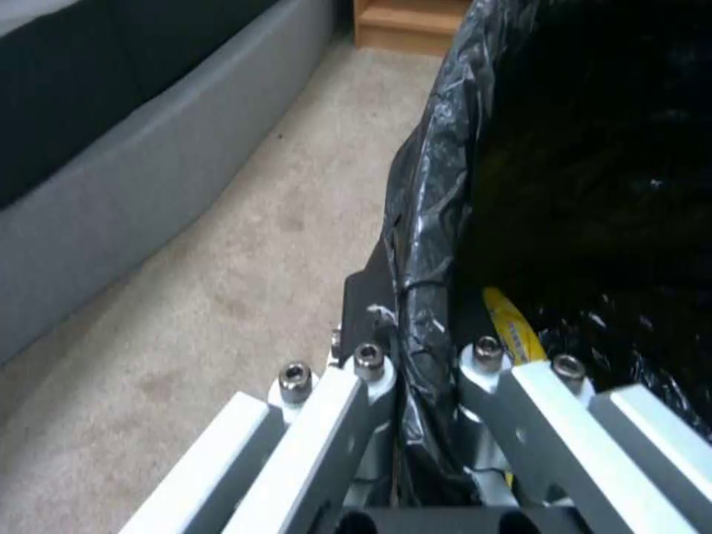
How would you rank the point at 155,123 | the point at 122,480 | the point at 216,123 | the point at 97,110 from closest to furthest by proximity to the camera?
the point at 122,480
the point at 97,110
the point at 155,123
the point at 216,123

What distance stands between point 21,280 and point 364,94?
2.424 feet

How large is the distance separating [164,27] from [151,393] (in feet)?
1.356

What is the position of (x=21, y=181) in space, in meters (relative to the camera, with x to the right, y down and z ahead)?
(-0.411, -0.083, 0.439)

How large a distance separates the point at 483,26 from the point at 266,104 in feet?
2.517

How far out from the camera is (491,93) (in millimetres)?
110

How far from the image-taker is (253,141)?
0.787m

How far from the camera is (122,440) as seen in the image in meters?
0.445

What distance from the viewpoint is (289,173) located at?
0.755 metres

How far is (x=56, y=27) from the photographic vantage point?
1.399 ft

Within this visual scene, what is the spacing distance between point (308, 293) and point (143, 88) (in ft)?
1.141

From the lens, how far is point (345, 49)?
1.088 meters

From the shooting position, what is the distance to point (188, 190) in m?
0.648

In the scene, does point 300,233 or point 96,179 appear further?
point 300,233

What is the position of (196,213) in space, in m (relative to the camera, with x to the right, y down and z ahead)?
(-0.301, -0.082, 0.683)

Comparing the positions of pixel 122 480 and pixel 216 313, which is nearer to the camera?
pixel 122 480

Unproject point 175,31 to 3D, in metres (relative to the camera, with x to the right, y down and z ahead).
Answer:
(-0.288, -0.287, 0.572)

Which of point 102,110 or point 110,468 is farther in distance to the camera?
point 102,110

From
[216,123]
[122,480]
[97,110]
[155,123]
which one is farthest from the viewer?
[216,123]

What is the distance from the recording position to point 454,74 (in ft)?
0.362

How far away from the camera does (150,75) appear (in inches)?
21.89

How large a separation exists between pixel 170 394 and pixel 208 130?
1.179ft

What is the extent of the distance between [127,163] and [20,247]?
15.4 cm
